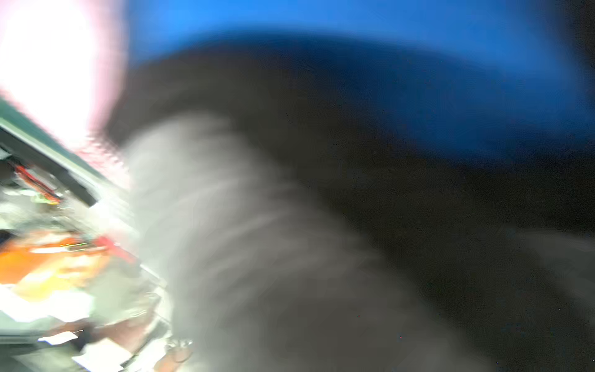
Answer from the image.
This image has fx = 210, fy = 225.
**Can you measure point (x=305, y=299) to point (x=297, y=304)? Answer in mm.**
2 mm

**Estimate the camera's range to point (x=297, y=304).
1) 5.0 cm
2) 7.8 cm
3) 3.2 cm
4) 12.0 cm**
1) 5.0 cm

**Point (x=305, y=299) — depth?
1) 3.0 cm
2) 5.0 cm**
2) 5.0 cm

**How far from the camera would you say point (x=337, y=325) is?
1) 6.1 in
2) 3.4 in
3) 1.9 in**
3) 1.9 in

